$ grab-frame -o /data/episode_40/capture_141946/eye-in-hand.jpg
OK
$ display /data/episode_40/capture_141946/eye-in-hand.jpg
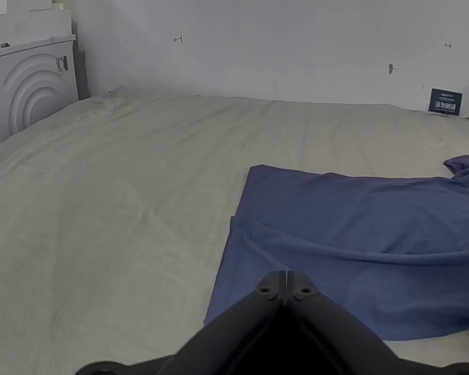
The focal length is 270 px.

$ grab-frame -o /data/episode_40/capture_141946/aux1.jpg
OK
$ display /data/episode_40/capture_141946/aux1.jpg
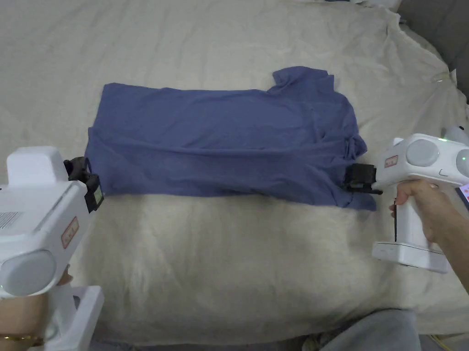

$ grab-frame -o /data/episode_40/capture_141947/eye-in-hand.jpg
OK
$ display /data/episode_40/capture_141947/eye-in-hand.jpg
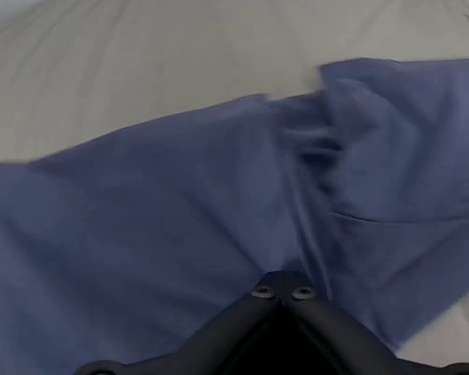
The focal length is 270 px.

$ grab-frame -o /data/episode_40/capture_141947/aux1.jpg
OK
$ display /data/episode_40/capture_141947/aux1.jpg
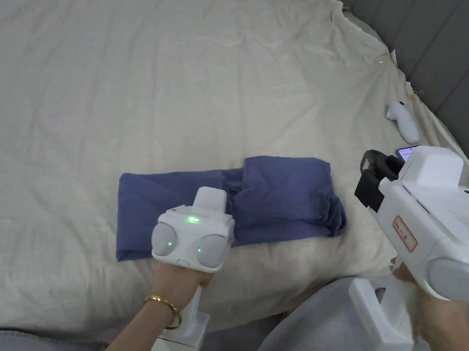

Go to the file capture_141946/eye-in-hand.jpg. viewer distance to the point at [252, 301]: 9 centimetres
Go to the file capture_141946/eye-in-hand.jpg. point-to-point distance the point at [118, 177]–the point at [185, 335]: 36 centimetres
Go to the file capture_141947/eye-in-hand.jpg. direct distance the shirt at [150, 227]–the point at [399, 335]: 16 centimetres
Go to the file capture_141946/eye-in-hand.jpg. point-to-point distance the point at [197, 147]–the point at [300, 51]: 71 centimetres
